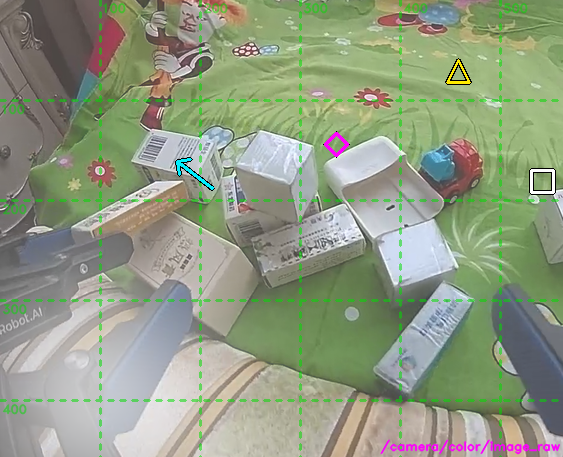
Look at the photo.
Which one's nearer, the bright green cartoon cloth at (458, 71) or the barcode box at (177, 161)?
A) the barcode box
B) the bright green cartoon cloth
A) the barcode box
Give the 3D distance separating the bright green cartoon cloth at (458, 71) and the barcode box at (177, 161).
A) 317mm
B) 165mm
A) 317mm
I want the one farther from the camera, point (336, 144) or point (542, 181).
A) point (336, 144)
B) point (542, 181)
A) point (336, 144)
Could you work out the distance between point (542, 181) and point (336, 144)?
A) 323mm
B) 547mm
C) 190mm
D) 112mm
C) 190mm
